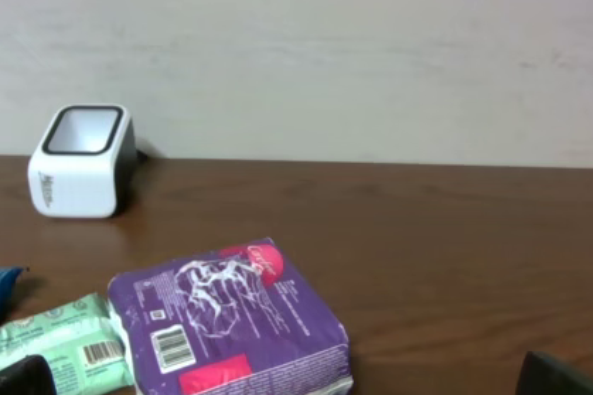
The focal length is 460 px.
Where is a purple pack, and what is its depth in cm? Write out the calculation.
Pixel: (237, 343)
Edges: (135, 374), (338, 323)
Size in the image = sqrt((338 - 135)^2 + (374 - 323)^2) = 209 px
True size ≈ 11.7 cm
Distance = focal length * true size / size in the image = 460 * 11.7 / 209 = 25.8 cm
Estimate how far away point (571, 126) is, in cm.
58.8
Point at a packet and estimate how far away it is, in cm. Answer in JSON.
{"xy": [67, 333], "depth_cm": 29.0}
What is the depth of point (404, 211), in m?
0.503
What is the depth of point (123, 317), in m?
0.277
